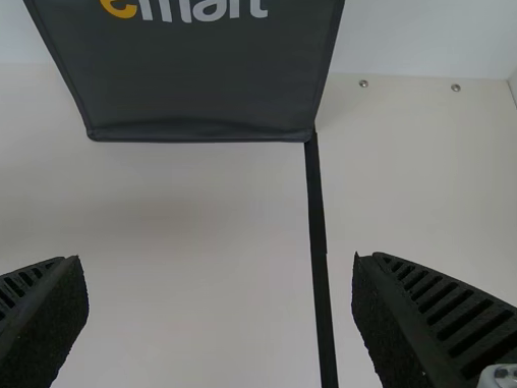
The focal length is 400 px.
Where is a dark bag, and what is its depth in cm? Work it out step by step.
Position in the image: (158, 67)
Endpoints: (59, 68), (327, 68)
Apparent size = 327 - 59 = 268 px
True size ≈ 28.8 cm
Depth = focal length · true size / apparent size = 400 · 28.8 / 268 = 43.0 cm
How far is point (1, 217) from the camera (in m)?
0.472
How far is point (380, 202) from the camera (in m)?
0.506
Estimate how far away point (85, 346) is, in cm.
41.5
